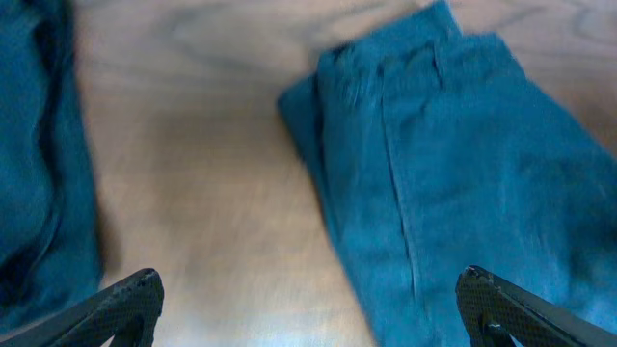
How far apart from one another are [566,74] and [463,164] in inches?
8.08

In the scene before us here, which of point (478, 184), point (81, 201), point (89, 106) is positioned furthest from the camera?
point (478, 184)

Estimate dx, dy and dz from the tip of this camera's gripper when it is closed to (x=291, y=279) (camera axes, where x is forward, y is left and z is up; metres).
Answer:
(0.129, 0.013, -0.041)

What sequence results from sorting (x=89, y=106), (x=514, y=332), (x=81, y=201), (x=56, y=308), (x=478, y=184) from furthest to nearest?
(x=478, y=184)
(x=89, y=106)
(x=81, y=201)
(x=56, y=308)
(x=514, y=332)

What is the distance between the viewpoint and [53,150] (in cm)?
18.9

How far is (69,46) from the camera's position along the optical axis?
21.5cm

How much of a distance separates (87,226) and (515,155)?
12.71 inches

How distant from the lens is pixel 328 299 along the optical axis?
227mm

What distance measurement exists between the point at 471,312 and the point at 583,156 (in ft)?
0.91

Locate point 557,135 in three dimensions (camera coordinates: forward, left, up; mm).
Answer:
(279, -221, 35)

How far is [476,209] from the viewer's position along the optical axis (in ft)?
0.80

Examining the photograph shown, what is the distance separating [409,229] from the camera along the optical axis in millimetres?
231

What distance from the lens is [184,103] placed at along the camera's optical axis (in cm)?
23.1

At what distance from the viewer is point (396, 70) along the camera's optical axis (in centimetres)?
26.5

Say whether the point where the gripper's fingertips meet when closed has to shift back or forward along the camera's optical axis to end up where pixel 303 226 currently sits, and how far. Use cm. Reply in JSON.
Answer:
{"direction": "forward", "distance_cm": 13.8}

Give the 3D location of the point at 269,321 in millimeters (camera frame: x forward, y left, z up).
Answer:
(214, 29, -101)

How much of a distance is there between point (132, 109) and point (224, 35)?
0.301 ft

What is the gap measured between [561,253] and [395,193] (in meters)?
0.15

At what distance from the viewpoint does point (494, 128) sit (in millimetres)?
269

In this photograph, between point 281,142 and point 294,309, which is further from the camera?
point 281,142

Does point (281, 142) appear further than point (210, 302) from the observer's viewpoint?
Yes

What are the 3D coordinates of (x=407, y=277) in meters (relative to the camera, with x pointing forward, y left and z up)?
(0.223, -0.068, -0.074)

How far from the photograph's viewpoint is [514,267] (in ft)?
0.78

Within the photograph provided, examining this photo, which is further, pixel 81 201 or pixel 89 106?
pixel 89 106

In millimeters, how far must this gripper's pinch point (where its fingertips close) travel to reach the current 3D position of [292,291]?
137

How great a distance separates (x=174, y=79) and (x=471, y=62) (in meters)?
0.25

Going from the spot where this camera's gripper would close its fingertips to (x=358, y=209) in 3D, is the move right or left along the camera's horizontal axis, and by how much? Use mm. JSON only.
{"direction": "right", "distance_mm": 35}
